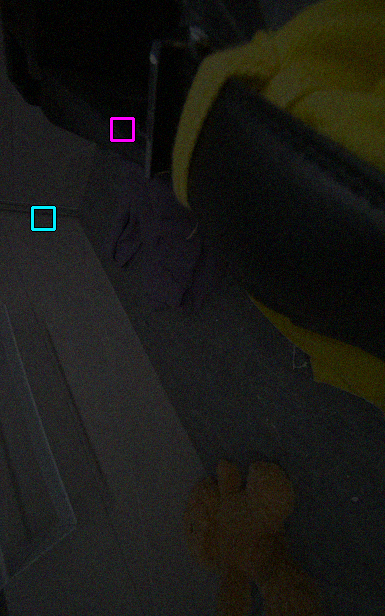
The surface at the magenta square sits 0.102 m from the camera.
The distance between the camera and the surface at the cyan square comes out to 0.775 m.
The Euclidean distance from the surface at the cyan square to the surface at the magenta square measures 0.840 m.
